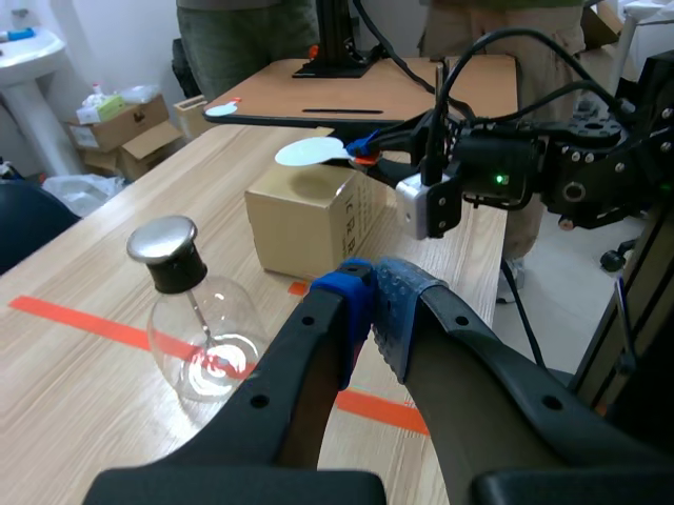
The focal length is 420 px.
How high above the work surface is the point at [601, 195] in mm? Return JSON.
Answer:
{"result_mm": 154}
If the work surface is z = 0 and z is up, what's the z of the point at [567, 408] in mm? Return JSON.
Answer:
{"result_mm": 256}
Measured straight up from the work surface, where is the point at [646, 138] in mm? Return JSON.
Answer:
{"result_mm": 197}
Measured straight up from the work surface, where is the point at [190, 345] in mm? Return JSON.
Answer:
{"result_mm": 69}
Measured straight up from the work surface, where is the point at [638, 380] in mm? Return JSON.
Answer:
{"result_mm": 142}
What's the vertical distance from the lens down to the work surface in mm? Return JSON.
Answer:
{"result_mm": 319}
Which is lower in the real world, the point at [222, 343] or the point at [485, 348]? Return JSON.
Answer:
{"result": "point at [222, 343]"}
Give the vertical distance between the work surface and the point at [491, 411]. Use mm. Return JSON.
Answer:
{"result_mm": 248}
